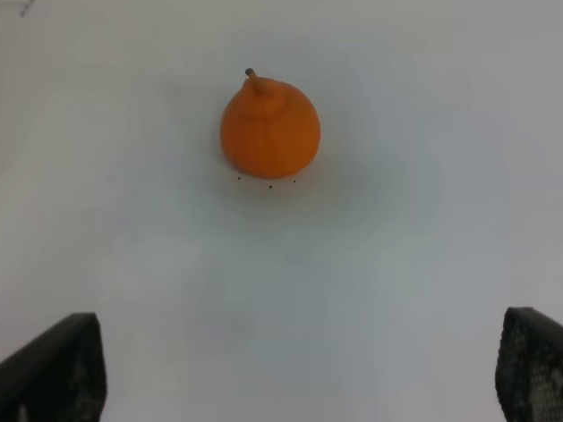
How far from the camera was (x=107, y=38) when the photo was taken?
551 mm

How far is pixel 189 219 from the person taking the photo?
443 millimetres

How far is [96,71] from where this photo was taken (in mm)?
528

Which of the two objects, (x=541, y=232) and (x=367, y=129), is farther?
(x=367, y=129)

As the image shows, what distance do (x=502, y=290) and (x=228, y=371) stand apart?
21.2cm

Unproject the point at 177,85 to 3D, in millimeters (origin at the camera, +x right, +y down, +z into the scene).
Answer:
(-98, -119, 519)

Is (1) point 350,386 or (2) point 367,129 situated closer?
(1) point 350,386

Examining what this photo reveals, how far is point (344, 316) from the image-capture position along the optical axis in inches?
15.79

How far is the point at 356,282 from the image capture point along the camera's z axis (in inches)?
16.34

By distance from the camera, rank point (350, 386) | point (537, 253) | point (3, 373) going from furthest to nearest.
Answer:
point (537, 253), point (350, 386), point (3, 373)

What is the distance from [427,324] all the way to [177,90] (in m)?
0.31

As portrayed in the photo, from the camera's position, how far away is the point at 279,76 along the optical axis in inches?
20.74

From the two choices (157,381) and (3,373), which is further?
(157,381)

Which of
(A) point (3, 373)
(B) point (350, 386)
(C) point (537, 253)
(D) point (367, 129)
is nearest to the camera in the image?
(A) point (3, 373)

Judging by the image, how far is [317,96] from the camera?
0.51 m

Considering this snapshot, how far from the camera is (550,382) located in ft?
0.33

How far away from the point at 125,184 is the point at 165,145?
0.05 metres

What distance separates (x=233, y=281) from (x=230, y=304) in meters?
0.02

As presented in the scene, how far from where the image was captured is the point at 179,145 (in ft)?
1.58

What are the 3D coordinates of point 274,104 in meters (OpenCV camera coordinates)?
(-0.005, -0.081, 0.415)

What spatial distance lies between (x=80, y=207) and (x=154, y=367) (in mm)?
150

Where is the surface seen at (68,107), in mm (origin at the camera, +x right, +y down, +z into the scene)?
(-195, -95, 504)

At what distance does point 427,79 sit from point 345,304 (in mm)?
248
